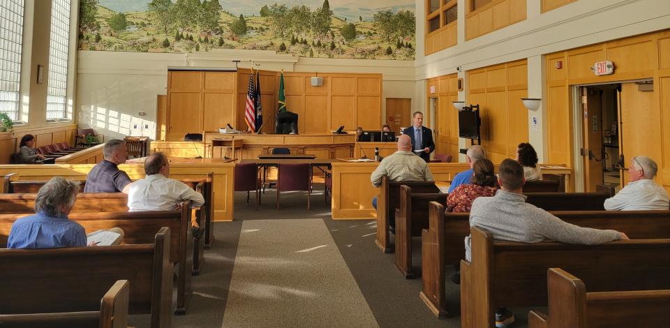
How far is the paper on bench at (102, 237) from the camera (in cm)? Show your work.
Endpoints: (87, 237), (121, 237)
Actual size ≈ 21.7 cm
Size in the image = 121 - 87 = 34 px
Focal length ≈ 430 px
Distance from the camera = focal length · actual size / size in the image = 430 · 21.7 / 34 = 274.4 cm
